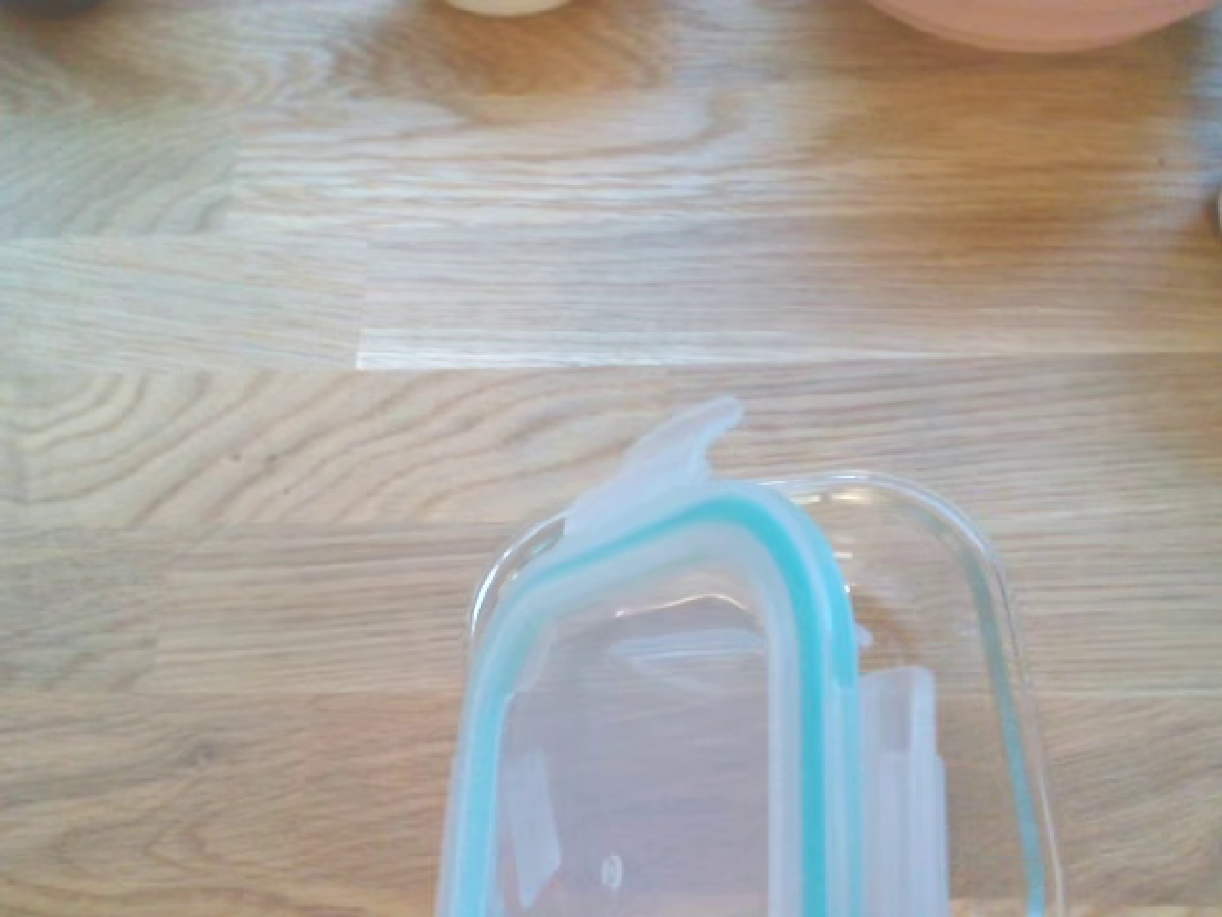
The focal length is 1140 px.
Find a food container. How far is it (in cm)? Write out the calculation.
Position in the image: (749, 702)
Edges: (470, 658), (1020, 658)
Apparent span = 1020 - 470 = 550 px
True span ≈ 15.3 cm
Depth = focal length * true span / apparent span = 1140 * 15.3 / 550 = 31.7 cm
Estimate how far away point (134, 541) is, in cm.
35.3
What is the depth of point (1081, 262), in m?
0.354
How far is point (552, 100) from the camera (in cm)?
39.3
